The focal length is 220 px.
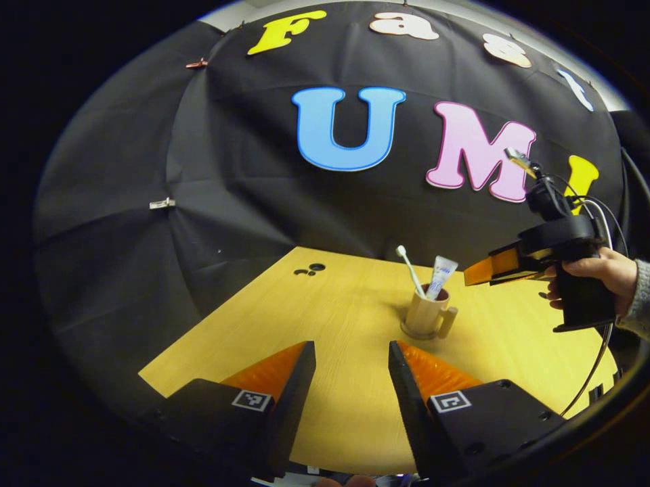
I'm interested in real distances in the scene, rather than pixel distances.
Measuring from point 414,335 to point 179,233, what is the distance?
0.840 m

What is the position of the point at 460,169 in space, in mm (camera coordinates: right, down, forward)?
(388, -255, 514)

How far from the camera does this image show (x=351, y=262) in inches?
30.99

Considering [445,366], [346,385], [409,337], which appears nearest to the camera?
[445,366]

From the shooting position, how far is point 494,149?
17.27 inches

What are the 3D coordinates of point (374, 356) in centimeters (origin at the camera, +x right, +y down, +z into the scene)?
(8.9, 25.1, 36.0)

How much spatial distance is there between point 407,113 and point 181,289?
1048 mm

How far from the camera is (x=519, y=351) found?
0.296 meters

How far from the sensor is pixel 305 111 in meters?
0.552

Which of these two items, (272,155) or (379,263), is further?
(379,263)

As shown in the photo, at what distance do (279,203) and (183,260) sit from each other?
45.6 cm

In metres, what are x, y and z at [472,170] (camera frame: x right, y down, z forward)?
(0.429, -0.253, 0.500)

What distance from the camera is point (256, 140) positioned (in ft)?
2.112

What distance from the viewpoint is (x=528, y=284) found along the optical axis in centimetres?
56.8

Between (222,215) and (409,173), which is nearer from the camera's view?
(409,173)

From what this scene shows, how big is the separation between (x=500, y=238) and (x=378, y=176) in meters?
0.486

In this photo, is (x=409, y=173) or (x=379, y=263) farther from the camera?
(x=379, y=263)

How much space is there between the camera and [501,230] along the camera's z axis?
0.553 meters

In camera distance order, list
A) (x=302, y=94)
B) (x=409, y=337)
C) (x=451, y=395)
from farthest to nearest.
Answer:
(x=302, y=94) > (x=409, y=337) > (x=451, y=395)

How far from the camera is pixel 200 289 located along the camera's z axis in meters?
0.777

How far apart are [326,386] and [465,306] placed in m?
0.467

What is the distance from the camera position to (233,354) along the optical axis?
34.9 cm

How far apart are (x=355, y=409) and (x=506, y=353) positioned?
0.383 m
